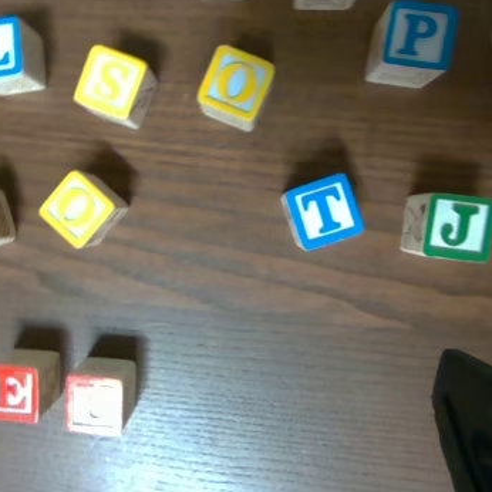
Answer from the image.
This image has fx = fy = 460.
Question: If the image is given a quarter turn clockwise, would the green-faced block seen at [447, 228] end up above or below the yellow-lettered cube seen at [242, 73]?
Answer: below

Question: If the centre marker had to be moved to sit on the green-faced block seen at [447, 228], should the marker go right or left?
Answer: right

